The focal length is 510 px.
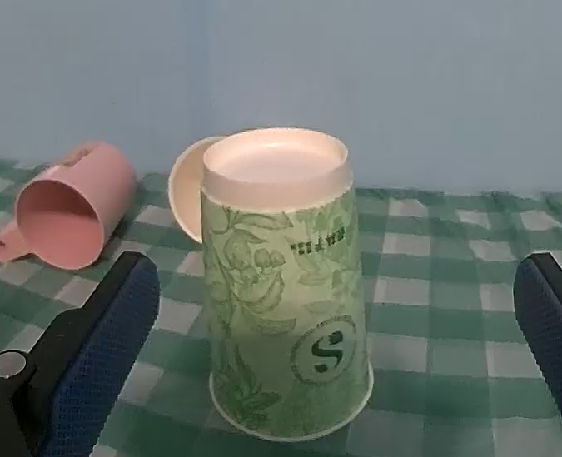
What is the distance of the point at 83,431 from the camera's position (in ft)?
0.264

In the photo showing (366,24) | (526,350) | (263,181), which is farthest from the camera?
(366,24)

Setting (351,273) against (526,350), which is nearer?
(351,273)

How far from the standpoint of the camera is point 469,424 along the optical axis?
23.1cm

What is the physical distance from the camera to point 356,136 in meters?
0.455

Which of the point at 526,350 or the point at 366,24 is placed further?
the point at 366,24

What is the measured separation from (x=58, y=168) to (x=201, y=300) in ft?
0.461

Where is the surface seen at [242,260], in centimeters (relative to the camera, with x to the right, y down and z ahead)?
(-1.5, 1.2, 19.5)

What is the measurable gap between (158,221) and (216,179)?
256mm

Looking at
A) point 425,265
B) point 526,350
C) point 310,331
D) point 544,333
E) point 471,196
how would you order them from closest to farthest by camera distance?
point 544,333
point 310,331
point 526,350
point 425,265
point 471,196

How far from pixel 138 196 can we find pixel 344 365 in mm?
306

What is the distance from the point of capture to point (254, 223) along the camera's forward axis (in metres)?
0.186

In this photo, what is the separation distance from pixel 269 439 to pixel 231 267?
9.6cm

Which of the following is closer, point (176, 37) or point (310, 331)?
point (310, 331)

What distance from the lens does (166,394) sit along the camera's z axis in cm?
26.3

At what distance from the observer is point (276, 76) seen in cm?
44.4

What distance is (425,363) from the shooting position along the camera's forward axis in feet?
0.898

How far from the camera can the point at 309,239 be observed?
0.189 m

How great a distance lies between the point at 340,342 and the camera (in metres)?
0.218

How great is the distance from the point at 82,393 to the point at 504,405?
0.730ft

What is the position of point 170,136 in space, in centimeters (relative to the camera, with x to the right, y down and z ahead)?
(-11.0, -8.8, 49.5)

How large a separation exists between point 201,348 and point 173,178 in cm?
13.5

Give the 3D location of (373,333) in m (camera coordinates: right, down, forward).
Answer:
(0.053, 0.064, 0.300)
